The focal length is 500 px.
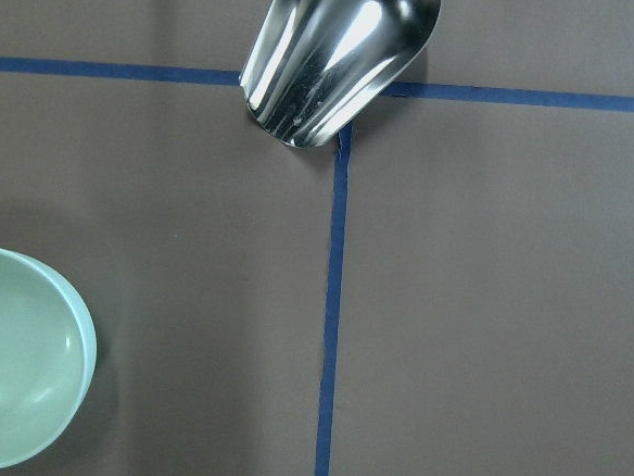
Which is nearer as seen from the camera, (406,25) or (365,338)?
(406,25)

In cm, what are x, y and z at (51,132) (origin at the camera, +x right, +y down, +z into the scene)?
(-18.5, -7.4, 35.2)

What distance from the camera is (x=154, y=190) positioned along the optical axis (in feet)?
1.157

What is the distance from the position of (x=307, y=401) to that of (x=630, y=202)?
0.267 meters

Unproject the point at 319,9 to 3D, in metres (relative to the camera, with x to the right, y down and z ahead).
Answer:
(0.002, -0.144, 0.316)

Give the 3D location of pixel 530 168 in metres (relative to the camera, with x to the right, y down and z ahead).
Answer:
(0.149, -0.048, 0.347)

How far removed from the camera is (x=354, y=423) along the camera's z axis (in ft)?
1.178

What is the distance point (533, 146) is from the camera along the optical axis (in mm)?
346

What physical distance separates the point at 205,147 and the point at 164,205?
50 millimetres

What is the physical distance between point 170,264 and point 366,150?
0.159 metres

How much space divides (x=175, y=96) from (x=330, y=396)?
23.7 centimetres

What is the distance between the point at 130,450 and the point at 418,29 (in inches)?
13.70

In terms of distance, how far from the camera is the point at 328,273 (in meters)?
0.354

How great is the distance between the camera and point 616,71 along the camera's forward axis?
1.122ft

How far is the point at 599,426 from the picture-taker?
0.356 m

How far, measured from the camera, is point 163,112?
13.77 inches

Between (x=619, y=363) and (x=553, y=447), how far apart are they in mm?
76

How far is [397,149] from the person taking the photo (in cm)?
34.8

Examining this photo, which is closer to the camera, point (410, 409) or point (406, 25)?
point (406, 25)

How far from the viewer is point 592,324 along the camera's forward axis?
0.352m
